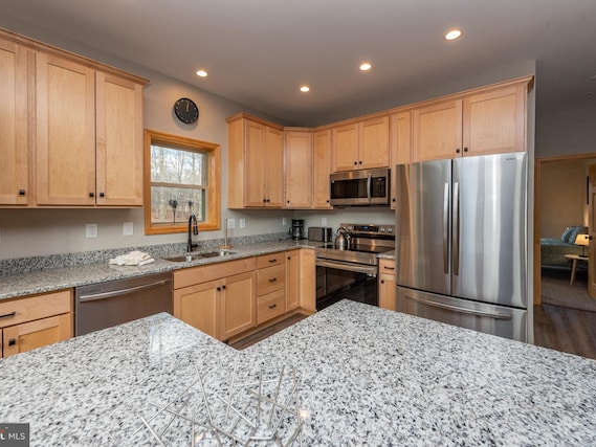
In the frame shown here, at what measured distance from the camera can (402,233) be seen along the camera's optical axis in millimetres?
2668

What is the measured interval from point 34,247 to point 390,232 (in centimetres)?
341

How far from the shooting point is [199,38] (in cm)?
225

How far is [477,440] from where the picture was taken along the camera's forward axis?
540 mm

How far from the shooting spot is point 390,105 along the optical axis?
3595 mm

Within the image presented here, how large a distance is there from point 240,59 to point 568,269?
7.56 meters

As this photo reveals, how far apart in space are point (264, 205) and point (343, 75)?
1.69m

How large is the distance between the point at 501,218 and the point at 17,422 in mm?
2727

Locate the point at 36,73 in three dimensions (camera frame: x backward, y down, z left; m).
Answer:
(-1.82, -0.98, 1.71)

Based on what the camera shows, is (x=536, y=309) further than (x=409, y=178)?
Yes

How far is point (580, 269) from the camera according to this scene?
5.76m

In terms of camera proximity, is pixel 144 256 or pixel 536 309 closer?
pixel 144 256

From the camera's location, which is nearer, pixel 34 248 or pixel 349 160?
pixel 34 248

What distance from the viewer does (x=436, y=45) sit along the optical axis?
2375 mm

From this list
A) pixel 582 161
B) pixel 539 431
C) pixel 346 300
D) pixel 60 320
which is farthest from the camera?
pixel 582 161

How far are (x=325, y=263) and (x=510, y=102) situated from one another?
7.47ft

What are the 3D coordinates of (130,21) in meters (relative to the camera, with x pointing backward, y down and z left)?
(-2.03, -1.46, 1.22)

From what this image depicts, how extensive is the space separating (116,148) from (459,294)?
3.00 m

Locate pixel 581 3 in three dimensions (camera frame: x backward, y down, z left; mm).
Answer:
(-1918, -1457, -1878)

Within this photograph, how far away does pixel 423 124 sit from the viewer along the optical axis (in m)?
2.92

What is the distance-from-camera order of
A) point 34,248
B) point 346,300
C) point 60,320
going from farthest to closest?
point 34,248, point 60,320, point 346,300

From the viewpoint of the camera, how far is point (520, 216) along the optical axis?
7.05 ft

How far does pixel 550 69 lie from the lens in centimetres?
281
